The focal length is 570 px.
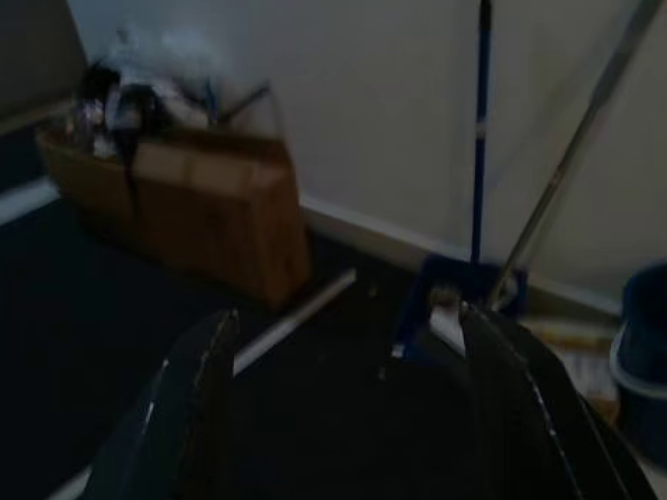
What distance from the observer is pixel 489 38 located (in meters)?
0.997

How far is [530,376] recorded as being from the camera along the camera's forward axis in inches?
3.35

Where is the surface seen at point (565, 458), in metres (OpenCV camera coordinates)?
(0.029, 0.026, 0.074)

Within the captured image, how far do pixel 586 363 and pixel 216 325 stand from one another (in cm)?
99.1

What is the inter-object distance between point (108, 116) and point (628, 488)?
59.95 inches

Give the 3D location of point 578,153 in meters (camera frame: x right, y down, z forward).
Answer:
(0.425, -0.168, 1.022)

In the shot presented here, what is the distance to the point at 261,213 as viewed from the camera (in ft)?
3.931

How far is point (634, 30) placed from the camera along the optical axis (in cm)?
87.7

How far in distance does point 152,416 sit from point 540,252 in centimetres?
118.0

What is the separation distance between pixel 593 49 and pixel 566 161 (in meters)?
0.178

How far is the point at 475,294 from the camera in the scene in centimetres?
122.4

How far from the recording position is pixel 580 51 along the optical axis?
937 mm

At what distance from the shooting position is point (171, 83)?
139.9 cm

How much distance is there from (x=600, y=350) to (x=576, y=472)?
1.012m

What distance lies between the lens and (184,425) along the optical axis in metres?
0.073

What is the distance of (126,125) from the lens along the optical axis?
4.564 ft

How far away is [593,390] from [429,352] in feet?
1.025

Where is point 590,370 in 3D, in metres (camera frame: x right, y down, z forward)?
(0.420, 0.198, 0.959)
